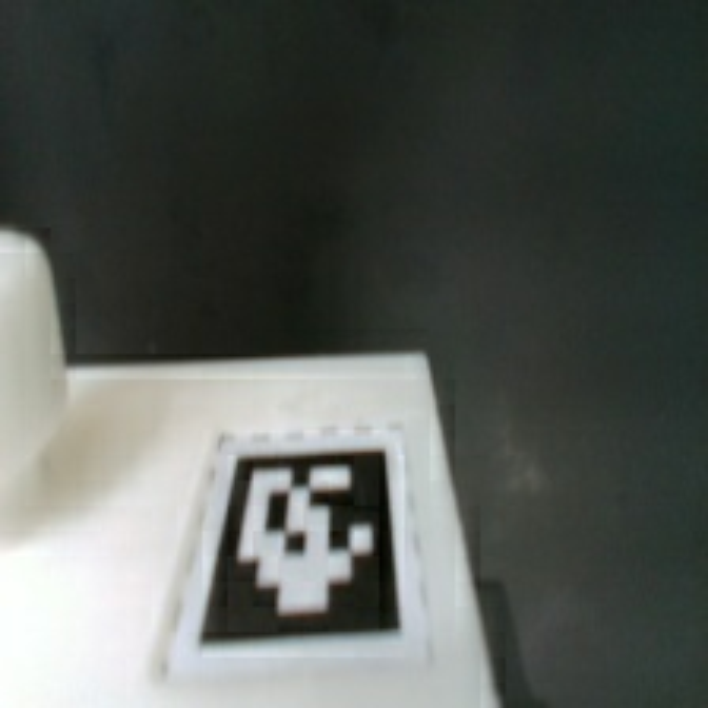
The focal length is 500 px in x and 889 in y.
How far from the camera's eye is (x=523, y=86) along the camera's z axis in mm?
125

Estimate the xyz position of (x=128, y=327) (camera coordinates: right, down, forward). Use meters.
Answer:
(-0.062, -0.003, 0.135)

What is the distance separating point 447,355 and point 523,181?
0.033 metres

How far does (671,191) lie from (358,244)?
0.269 ft

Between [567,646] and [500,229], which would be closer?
[500,229]

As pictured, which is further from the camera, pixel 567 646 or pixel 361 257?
pixel 567 646

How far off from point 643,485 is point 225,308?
0.409 ft

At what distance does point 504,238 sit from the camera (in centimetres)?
13.2

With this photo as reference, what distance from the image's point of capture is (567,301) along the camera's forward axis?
0.137m

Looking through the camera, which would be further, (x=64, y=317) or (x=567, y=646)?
(x=567, y=646)

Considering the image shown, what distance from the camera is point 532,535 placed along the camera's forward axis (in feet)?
0.498

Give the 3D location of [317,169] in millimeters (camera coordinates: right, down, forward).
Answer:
(-11, -26, 128)

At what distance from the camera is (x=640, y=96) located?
12.6 centimetres

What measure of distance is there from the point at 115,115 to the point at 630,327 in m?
0.139

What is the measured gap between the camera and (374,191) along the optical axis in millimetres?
129

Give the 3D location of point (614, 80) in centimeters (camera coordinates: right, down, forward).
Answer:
(6.4, -3.8, 12.5)

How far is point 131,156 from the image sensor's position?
0.126 meters

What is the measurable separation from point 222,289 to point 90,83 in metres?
0.042

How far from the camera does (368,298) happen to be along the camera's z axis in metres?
0.135

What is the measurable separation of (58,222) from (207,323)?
1.55 inches

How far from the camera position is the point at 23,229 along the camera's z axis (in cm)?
12.9
